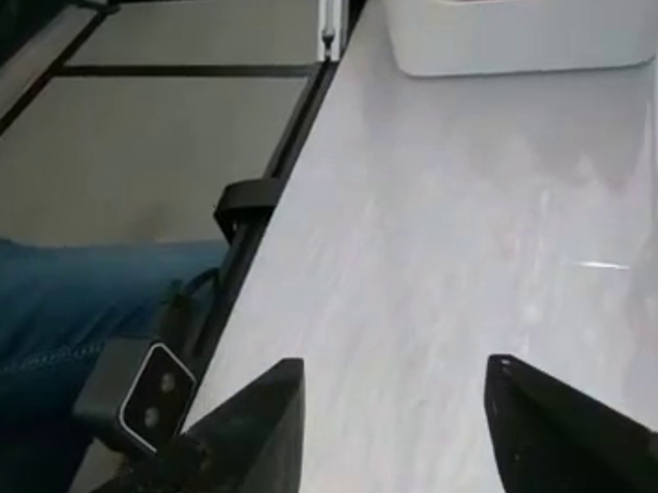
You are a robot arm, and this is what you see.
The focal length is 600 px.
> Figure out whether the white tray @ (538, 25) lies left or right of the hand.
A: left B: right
B
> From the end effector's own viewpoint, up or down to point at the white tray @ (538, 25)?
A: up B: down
A
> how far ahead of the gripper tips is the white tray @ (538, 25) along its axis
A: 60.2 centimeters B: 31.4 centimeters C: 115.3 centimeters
B
